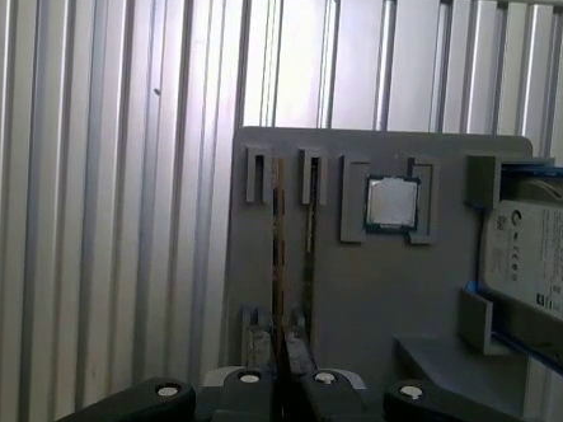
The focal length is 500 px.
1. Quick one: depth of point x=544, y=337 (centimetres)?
28.6
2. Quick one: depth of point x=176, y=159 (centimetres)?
33.7
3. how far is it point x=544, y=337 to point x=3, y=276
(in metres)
0.340
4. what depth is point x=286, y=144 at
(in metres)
0.334
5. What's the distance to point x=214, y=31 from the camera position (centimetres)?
33.0
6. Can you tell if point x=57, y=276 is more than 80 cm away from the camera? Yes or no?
no
